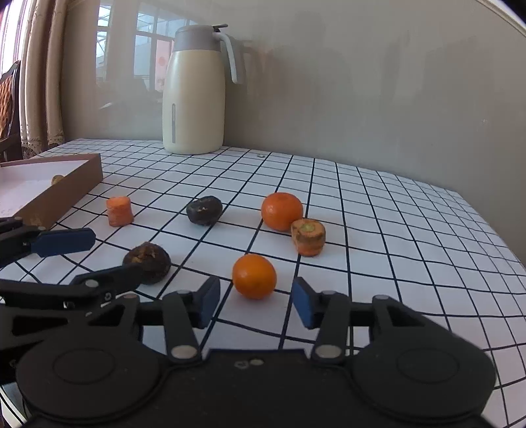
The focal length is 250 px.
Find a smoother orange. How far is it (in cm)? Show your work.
Location: (254, 278)
Edges: (232, 275), (276, 277)
Size in the image = sqrt((276 - 232)^2 + (277 - 275)^2) = 44 px
Real size ≈ 3.1 cm
Depth = focal length * real size / size in the image = 250 * 3.1 / 44 = 17.6 cm
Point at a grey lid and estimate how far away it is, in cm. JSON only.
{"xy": [190, 36], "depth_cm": 34.9}
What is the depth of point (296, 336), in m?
0.15
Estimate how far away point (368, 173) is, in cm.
46.0
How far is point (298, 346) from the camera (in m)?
0.14
